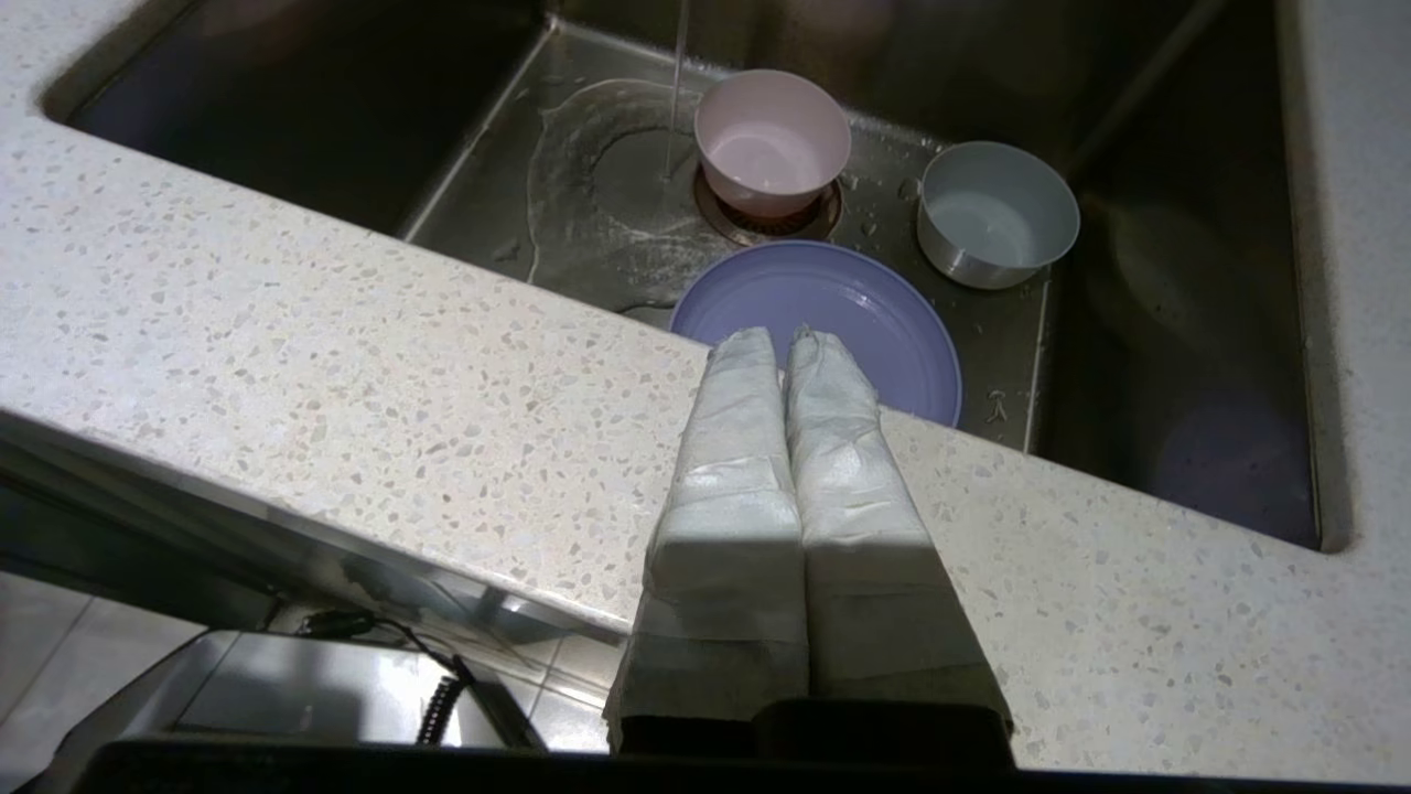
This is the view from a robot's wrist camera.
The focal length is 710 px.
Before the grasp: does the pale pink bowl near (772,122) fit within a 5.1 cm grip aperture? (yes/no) no
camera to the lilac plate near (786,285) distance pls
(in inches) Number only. 20.5
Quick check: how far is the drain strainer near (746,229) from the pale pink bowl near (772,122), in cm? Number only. 9.7
